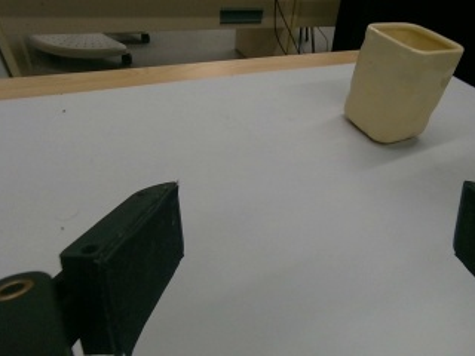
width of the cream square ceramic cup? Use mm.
95 mm
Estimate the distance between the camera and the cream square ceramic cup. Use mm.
299 mm
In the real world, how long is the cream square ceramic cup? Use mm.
135 mm
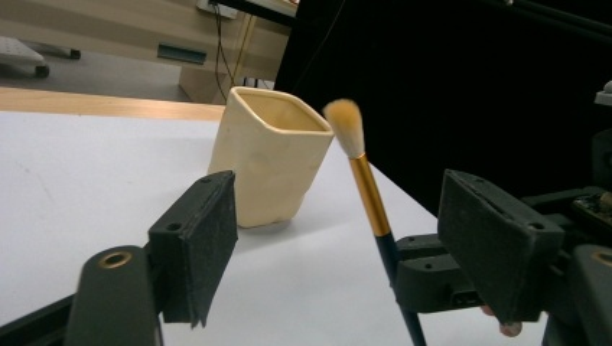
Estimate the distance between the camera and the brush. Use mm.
107 mm
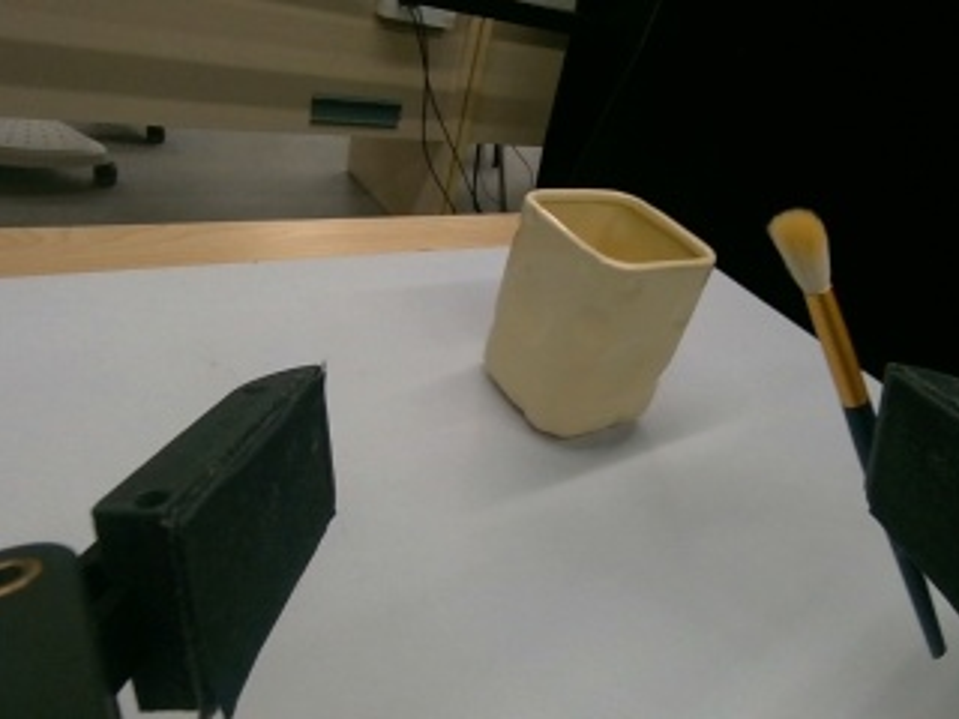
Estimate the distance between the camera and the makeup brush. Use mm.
156 mm
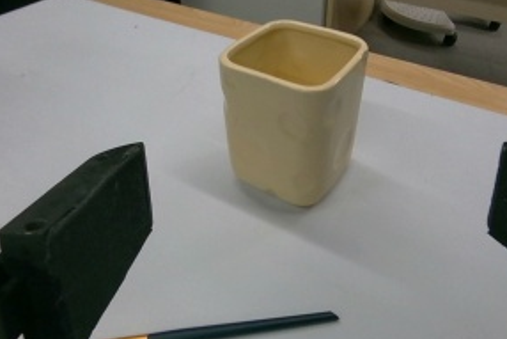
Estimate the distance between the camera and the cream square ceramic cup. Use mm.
301 mm
